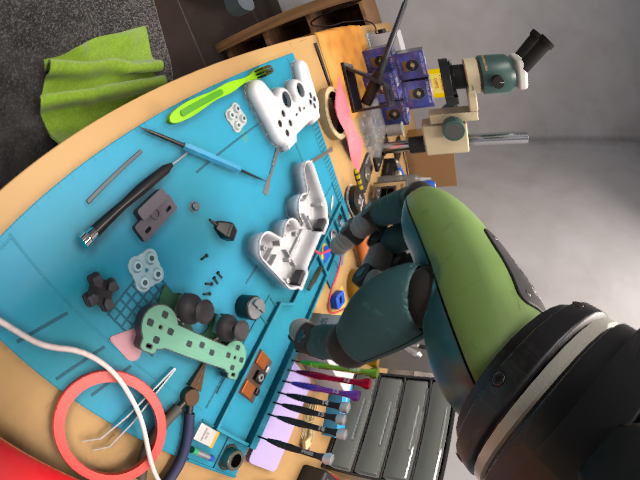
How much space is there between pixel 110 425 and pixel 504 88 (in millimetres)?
790

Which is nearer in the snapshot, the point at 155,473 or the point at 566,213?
the point at 155,473

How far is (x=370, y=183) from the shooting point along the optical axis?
687 mm

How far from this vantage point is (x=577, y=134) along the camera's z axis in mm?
1385

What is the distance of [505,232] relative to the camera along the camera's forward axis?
1.086 m

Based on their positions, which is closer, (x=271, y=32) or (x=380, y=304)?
(x=380, y=304)

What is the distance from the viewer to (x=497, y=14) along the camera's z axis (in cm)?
115.5

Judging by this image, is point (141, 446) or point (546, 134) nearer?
point (141, 446)

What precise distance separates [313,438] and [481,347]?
1.396ft

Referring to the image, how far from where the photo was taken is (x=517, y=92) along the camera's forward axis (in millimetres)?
1414

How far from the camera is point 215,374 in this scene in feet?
0.790

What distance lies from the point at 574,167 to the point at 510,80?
126.2cm

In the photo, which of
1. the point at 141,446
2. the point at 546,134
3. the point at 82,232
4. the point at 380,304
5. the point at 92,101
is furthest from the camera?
the point at 546,134

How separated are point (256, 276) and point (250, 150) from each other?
13.0 centimetres

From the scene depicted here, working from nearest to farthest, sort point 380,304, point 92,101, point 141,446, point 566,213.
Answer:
point 380,304, point 141,446, point 92,101, point 566,213

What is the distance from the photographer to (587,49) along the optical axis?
1019mm

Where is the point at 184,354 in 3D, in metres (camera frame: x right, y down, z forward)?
(-0.100, 0.085, 0.197)

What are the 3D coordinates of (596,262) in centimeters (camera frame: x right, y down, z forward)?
(103.5, 8.4, 79.1)

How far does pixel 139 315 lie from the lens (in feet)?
0.565

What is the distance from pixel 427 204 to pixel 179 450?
25.5 centimetres

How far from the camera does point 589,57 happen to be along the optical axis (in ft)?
3.421

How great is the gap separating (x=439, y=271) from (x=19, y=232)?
203 mm

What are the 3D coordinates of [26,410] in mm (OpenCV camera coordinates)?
(-171, 99, 94)
